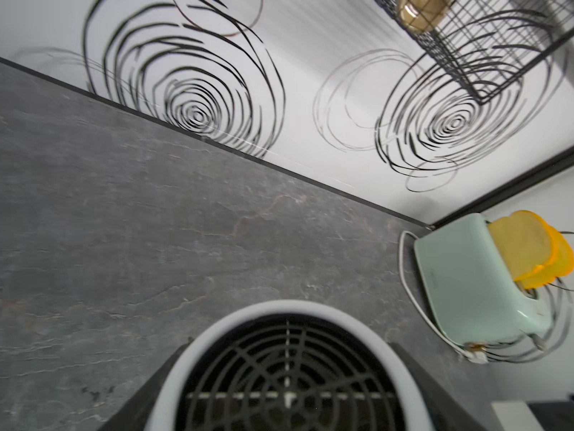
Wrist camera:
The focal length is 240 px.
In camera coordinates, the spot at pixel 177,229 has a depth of 13.2 inches.
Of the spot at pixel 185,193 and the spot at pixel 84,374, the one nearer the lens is the spot at pixel 84,374.
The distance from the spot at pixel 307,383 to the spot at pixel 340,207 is 20.0 inches.
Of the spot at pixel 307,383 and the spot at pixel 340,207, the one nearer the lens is the spot at pixel 307,383.
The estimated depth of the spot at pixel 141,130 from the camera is 15.0 inches.
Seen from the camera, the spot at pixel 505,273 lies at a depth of 17.0 inches.
